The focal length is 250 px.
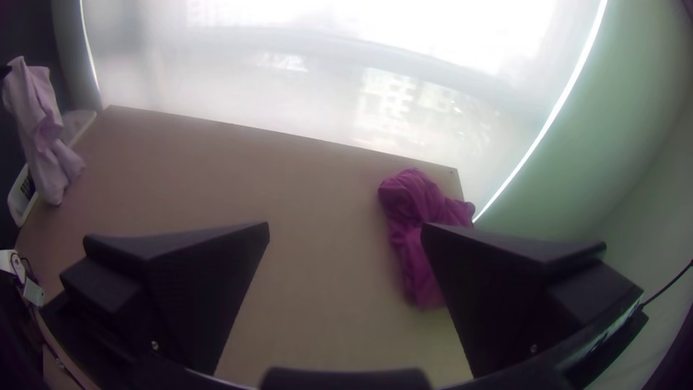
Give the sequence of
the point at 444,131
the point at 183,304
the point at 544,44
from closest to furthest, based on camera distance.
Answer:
the point at 183,304 → the point at 544,44 → the point at 444,131

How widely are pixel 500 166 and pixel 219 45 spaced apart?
1.005 m

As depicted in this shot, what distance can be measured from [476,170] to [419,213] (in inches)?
18.79

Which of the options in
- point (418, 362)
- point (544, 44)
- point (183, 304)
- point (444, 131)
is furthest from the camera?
point (444, 131)

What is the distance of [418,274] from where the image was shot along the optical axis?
349 millimetres

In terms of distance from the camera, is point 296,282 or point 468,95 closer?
point 296,282

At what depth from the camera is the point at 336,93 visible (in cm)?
69.1

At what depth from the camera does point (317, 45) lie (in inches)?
23.54

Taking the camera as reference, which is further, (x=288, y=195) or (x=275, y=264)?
(x=288, y=195)

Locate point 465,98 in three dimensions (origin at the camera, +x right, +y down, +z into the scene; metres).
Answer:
(0.331, -0.187, 0.620)

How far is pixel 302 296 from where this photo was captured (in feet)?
1.126

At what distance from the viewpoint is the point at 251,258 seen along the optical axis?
0.089 m

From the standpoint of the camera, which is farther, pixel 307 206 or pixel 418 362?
pixel 307 206

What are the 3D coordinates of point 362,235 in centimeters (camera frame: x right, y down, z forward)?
(2.8, 12.7, 43.7)

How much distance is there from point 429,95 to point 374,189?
322mm

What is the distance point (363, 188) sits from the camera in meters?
0.514

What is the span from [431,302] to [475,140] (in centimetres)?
55.0

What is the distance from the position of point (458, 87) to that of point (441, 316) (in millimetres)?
554

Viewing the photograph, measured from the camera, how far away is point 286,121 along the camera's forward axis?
2.579 ft

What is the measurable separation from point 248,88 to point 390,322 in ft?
2.405

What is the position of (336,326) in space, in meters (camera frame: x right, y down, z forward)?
(-0.017, 0.243, 0.316)

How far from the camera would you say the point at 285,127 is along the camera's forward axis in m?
0.803

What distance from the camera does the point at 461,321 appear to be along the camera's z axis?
6.7cm
